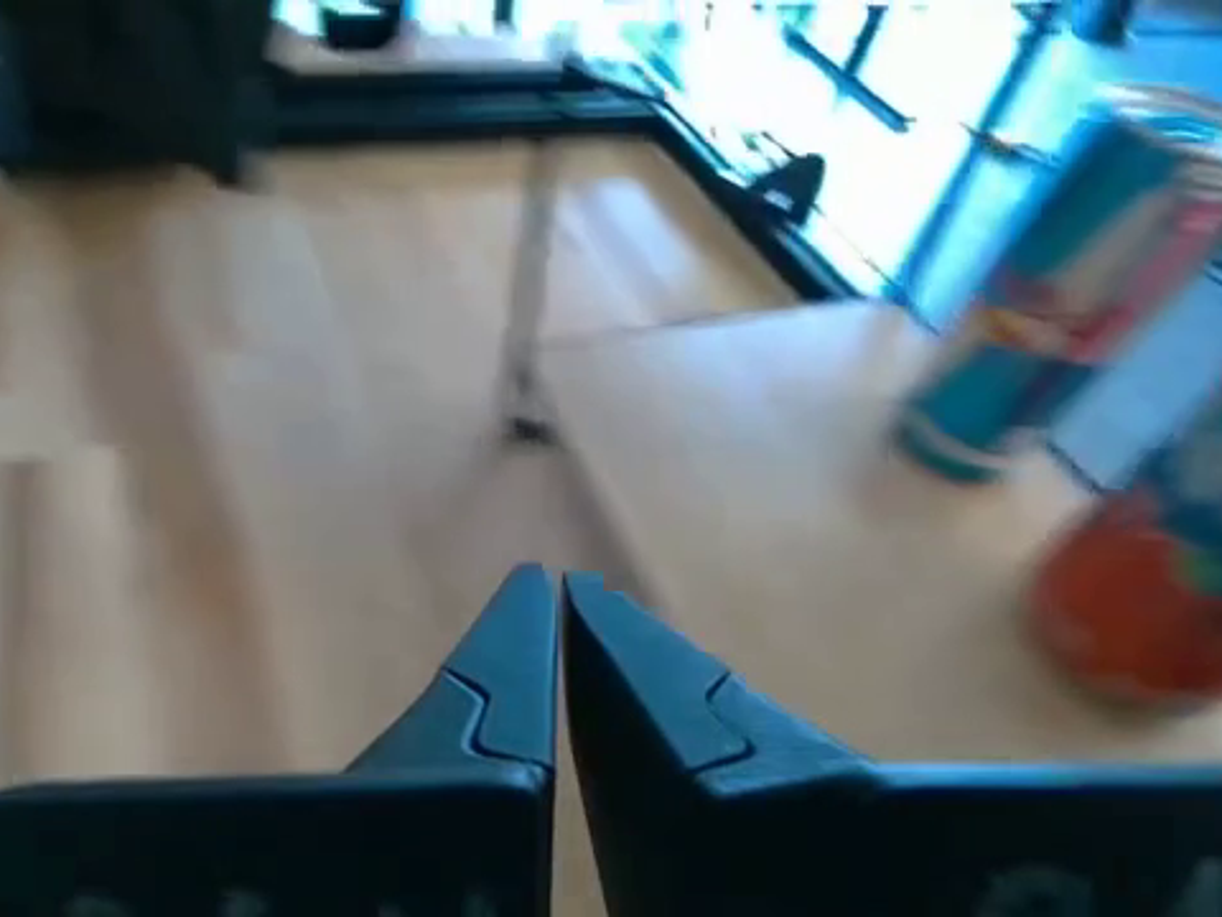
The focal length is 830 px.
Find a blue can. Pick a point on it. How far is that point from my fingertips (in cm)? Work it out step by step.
Where the fingertips would meet: pixel (576, 602), depth ≈ 10.9 cm
Blue can: pixel (1174, 161), depth ≈ 22.7 cm
Forward = object depth - fingertip depth = 22.7 - 10.9 = 11.8 cm
Right of the fingertips ≈ 17.7 cm
Down from the fingertips ≈ -10.2 cm
Distance = √(forward² + right² + down²) = √(11.8² + 17.7² + (-10.2)²) = 23.6 cm
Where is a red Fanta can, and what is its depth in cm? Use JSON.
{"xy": [1162, 594], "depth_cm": 22.9}
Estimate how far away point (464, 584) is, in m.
0.312
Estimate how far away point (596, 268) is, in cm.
46.3
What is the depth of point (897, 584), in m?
0.283
